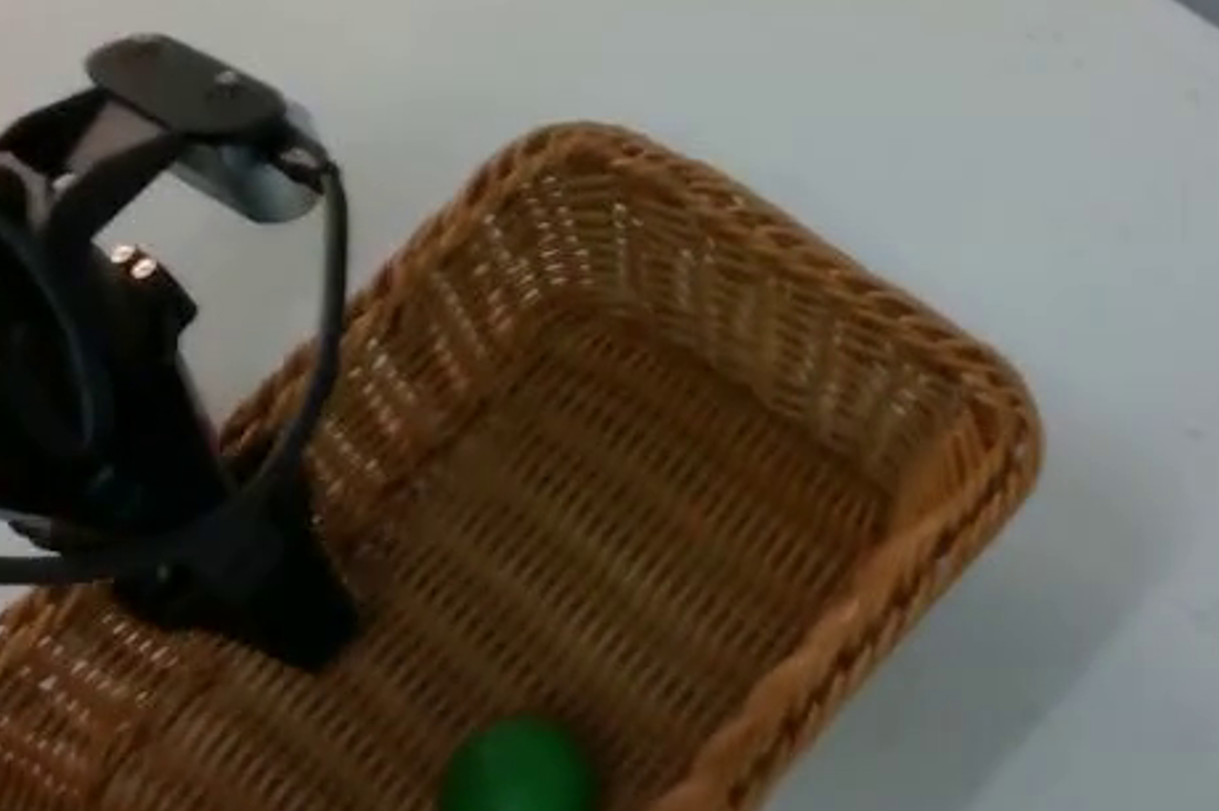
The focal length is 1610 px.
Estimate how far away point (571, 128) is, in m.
0.517
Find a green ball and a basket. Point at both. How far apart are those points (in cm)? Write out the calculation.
Green ball: at (520, 791), depth ≈ 45.3 cm
Basket: at (655, 467), depth ≈ 52.7 cm
Difference in the image plane ≈ 10.4 cm
Depth difference = 52.7 − 45.3 = 7.4 cm
Straight-line distance = √(difference in the image plane² + depth difference²) = √(10.4² + 7.4²) = 12.8 cm
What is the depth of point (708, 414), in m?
0.534
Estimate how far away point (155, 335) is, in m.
0.377
